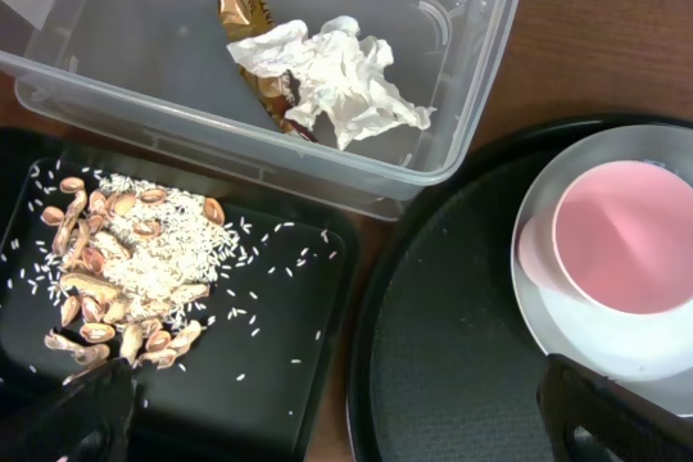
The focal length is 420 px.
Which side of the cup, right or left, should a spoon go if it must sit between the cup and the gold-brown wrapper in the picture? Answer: left
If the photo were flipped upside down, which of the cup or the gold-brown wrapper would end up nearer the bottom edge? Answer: the gold-brown wrapper
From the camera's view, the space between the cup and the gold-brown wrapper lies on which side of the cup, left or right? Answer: left
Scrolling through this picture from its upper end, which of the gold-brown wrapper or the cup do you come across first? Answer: the gold-brown wrapper
